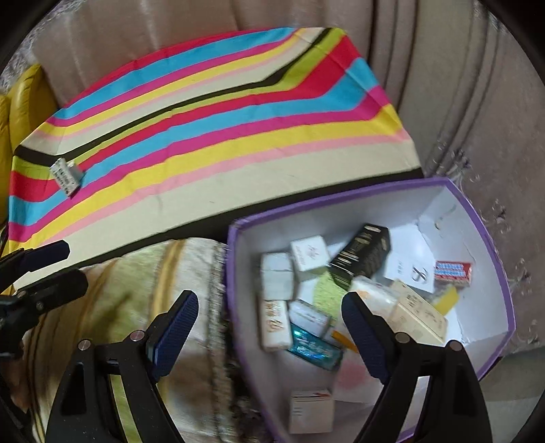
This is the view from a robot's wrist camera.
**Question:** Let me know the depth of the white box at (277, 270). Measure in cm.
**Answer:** roughly 21.8 cm

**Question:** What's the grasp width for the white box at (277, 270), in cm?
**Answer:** roughly 3.4 cm

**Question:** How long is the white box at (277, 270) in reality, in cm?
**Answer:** roughly 5.4 cm

